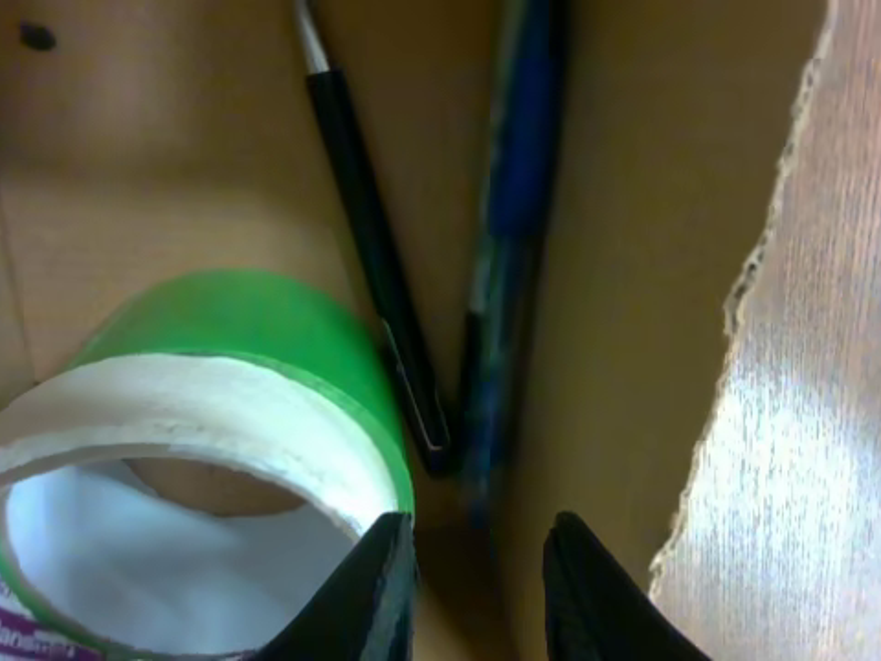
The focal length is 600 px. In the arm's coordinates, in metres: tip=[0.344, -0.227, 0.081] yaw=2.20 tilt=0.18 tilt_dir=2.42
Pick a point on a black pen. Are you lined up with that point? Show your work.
Black pen: at (413, 377)
Going straight down, the gripper lands at: (436, 323)
Error right in the picture ≈ -0.007 m
Error up in the picture ≈ -0.015 m
Picture right, in the arm's axes = (cos(yaw), sin(yaw)) = (cos(2.20), sin(2.20)) = (-0.589, 0.808)
Picture up, in the arm's axes = (-sin(yaw), cos(yaw)) = (-0.808, -0.589)
Move = error right * picture right + error up * picture up = -0.007 * (-0.589, 0.808) + (-0.015) * (-0.808, -0.589) = (0.016, 0.003) m
New position = tip + move = (0.344, -0.227) + (0.016, 0.003) = (0.360, -0.224) m
Length of the move = sqrt(0.016^2 + 0.003^2) = 0.016 m
Lined up (within 0.02 m)? 0.016 < 0.02, so yes
